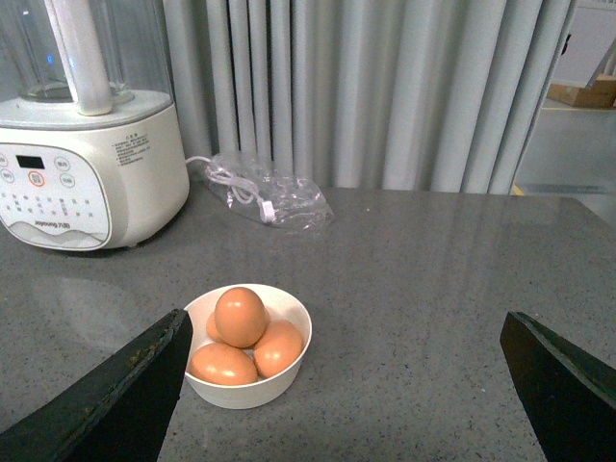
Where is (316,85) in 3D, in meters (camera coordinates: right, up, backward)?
(0.013, 0.257, -0.653)

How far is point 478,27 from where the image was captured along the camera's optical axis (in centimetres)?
56.3

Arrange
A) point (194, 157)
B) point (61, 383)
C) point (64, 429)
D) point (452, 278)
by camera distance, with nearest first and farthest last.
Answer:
1. point (64, 429)
2. point (61, 383)
3. point (452, 278)
4. point (194, 157)

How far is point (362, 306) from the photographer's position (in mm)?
423

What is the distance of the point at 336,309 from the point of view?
41.7 cm

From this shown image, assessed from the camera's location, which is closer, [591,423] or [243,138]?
[591,423]

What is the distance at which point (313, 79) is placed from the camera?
641 millimetres

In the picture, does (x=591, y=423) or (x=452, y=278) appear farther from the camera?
(x=452, y=278)

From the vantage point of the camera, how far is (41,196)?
43.3 cm

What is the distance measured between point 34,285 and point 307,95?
481mm

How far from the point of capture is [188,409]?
309mm

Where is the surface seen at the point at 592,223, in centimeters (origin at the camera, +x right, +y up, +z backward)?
(45.0, 1.9, -60.2)

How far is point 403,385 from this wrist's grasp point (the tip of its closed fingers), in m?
0.266

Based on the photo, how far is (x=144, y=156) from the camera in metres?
0.465

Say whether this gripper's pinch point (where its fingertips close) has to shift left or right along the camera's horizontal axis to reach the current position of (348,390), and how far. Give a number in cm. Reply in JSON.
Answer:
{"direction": "right", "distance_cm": 2.7}

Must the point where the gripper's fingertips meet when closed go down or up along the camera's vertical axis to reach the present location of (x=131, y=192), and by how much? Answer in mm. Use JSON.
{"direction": "up", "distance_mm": 74}

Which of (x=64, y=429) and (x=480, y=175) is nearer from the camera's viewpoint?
(x=64, y=429)

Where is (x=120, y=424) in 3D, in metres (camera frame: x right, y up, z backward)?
(-0.035, -0.036, -0.072)

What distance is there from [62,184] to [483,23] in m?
0.602

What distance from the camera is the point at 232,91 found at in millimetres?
661

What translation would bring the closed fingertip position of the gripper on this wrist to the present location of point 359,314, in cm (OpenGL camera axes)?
(4.7, -6.2, -31.1)

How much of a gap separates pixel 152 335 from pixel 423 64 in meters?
0.633

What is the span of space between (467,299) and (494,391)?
127 millimetres

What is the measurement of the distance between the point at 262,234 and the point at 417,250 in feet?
0.724

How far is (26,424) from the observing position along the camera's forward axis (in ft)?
0.205

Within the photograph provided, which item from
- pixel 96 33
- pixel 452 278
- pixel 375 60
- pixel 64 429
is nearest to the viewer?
pixel 64 429

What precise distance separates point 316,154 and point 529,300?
0.436 metres
